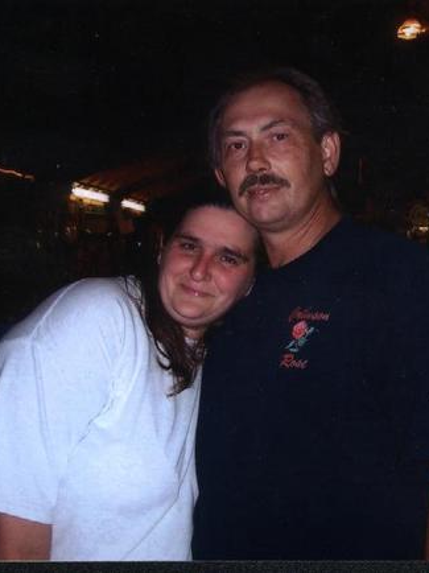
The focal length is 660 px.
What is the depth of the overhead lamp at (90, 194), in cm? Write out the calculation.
Edges: (71, 189), (109, 200)
True size ≈ 17.0 cm
Size in pixels = sqrt((109 - 71)^2 + (200 - 189)^2) = 40 px
Distance from the camera = focal length * true size / size in pixels = 660 * 17.0 / 40 = 280.5 cm
